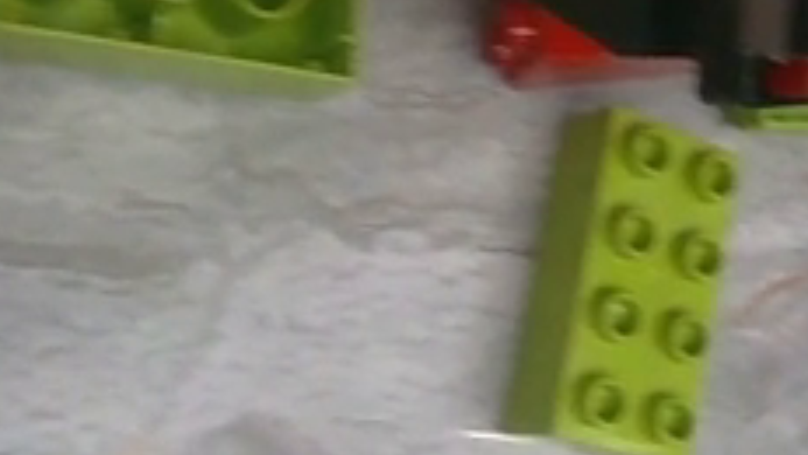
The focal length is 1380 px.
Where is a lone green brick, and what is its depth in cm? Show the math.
Location: (631, 281)
Endpoints: (594, 450), (656, 120)
Span in pixels = √((656 - 594)² + (450 - 120)²) = 336 px
Real span ≈ 6.3 cm
Distance = focal length × real span / span in pixels = 1380 × 6.3 / 336 = 25.9 cm
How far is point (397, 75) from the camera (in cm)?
25.7
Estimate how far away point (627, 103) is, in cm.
28.4
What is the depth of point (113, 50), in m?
0.209
